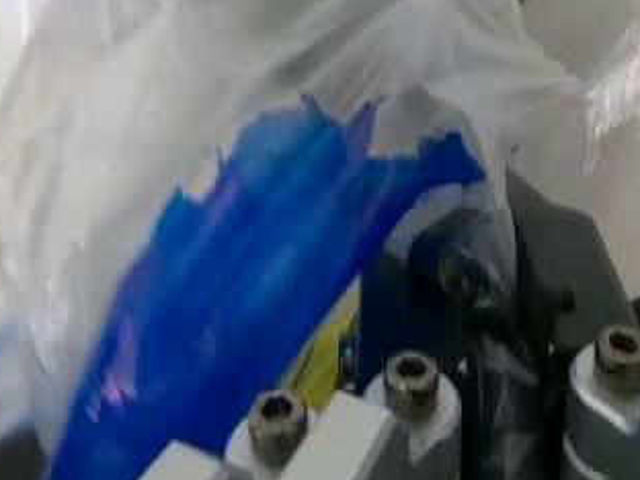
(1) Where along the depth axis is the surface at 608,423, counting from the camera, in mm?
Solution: The depth is 87 mm.
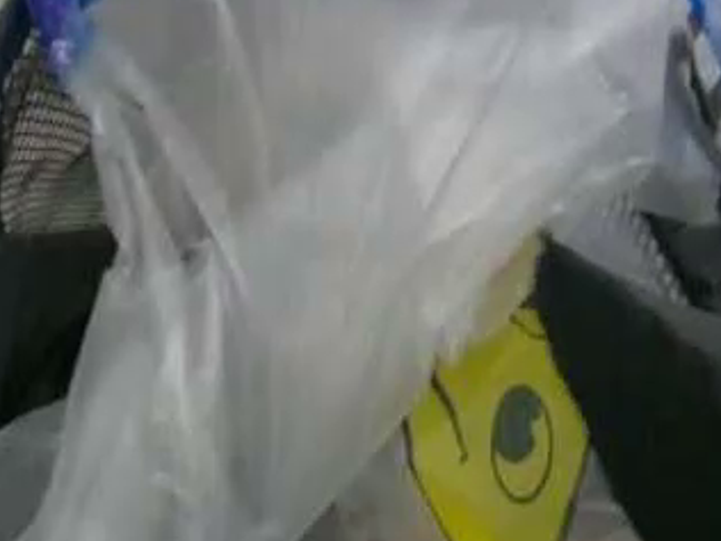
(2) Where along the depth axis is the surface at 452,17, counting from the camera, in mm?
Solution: The depth is 177 mm.
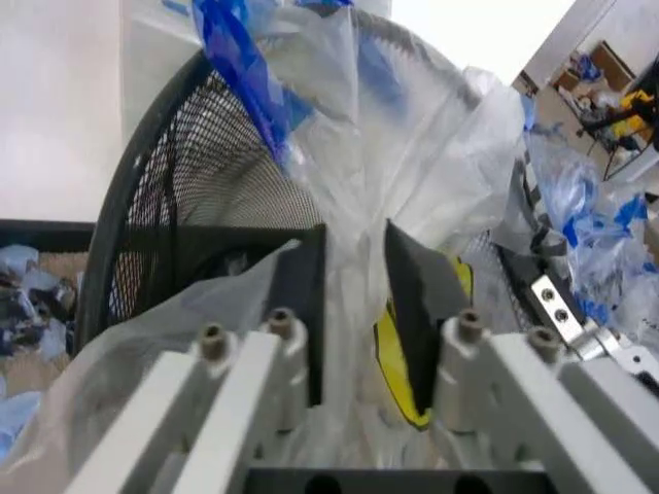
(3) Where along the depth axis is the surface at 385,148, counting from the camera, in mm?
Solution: The depth is 156 mm.
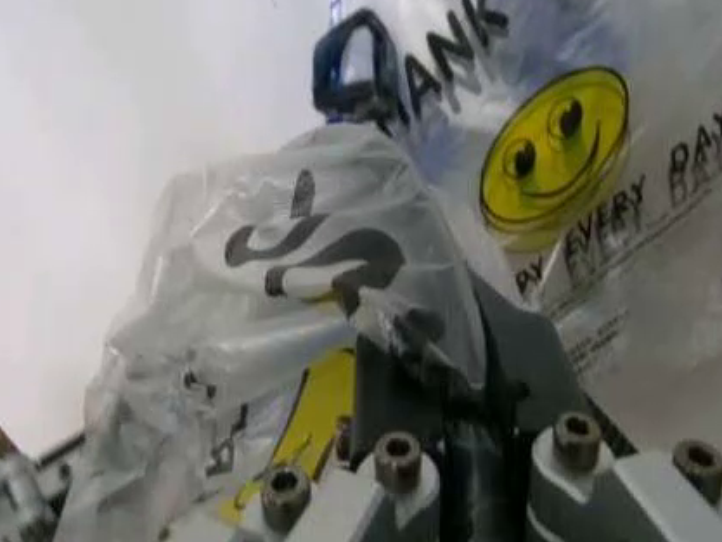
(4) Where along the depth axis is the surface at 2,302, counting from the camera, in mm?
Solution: The depth is 688 mm.
